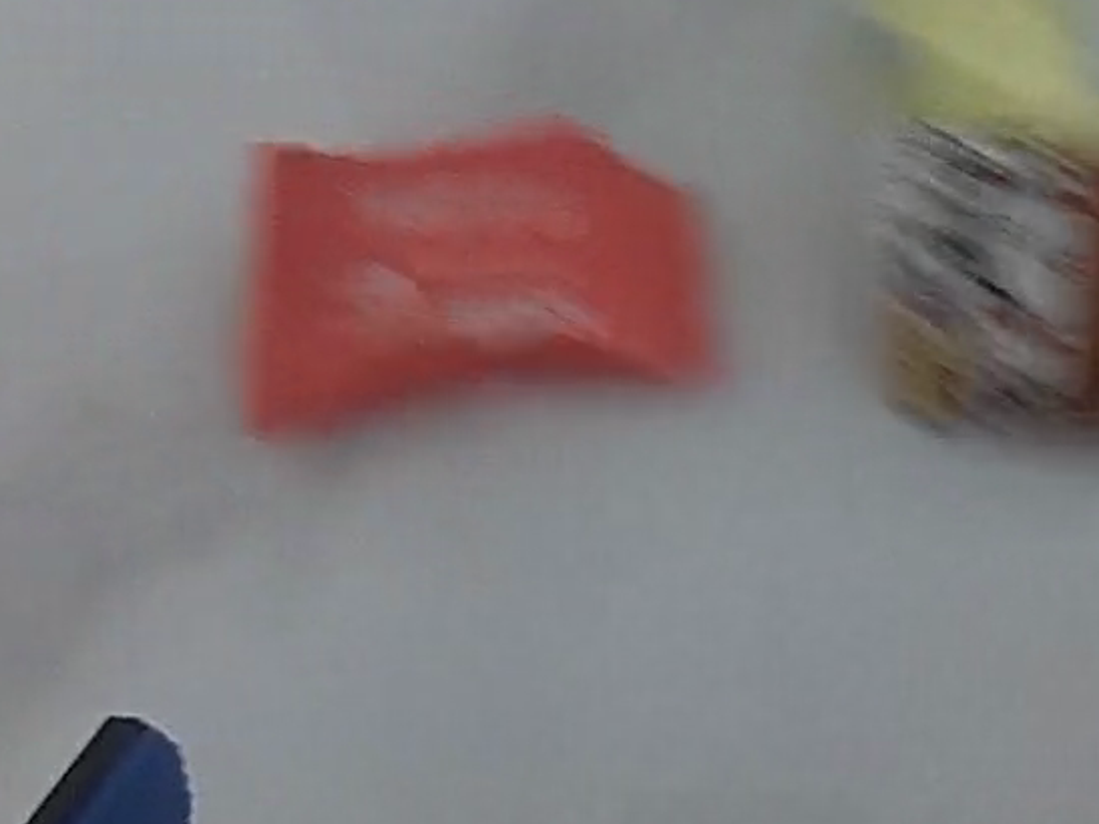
Query: If I put my fingers on the right side of the red wrapper at (477, 280), from the camera's view, are they between the red wrapper at (477, 280) and the brown printed wrapper at (1049, 300)?
Result: yes
Query: Suppose this picture is shown in a mirrored, selfie-style preview. Does the brown printed wrapper at (1049, 300) appear on the right or left side of the red wrapper at (477, 280)?
Result: left
